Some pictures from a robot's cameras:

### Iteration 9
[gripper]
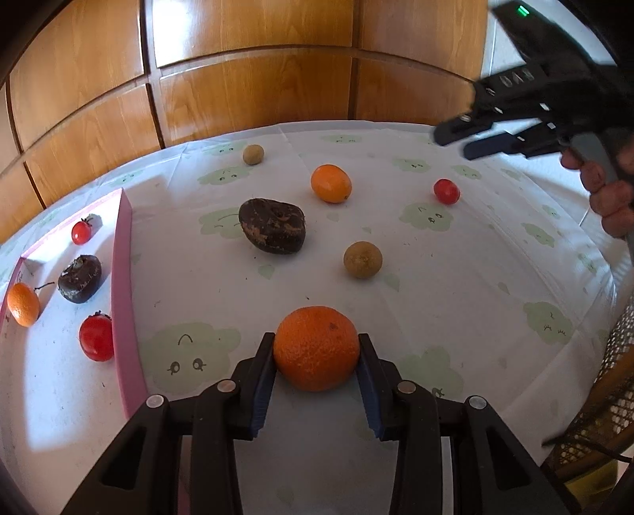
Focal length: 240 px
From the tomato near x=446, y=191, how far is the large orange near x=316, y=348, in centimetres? 22.3 cm
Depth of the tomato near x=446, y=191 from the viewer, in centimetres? 22.0 cm
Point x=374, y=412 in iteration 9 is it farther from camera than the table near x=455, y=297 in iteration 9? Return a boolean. false

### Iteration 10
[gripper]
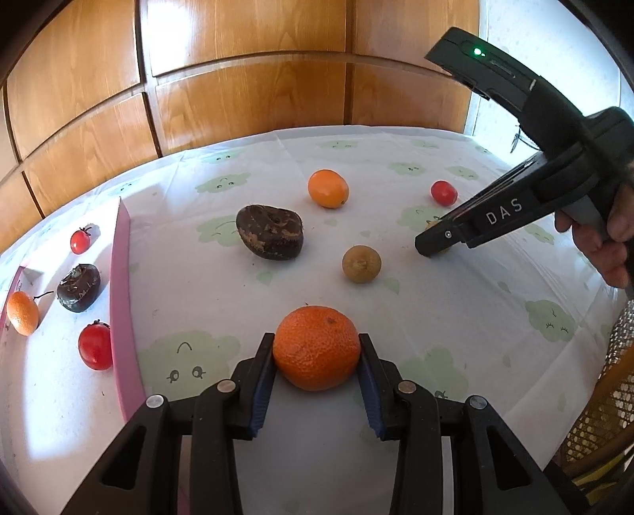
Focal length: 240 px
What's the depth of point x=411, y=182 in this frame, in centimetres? 26.3 cm

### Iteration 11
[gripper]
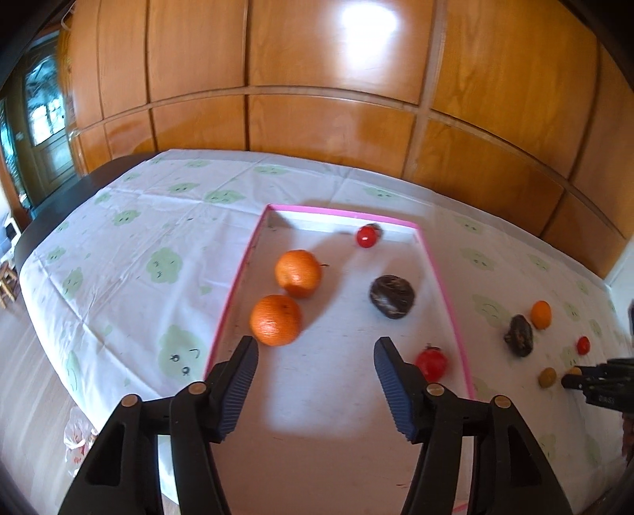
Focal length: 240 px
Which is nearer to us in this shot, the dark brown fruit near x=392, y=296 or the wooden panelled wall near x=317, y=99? the dark brown fruit
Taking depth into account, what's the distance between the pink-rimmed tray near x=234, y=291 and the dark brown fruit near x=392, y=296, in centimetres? 13.1 cm
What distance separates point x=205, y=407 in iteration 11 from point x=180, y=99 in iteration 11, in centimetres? 73.3 cm
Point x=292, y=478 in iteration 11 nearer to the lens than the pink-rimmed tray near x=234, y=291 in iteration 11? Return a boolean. true
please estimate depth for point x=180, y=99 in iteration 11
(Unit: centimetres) 45.7 cm
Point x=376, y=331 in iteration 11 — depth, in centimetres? 20.3 cm
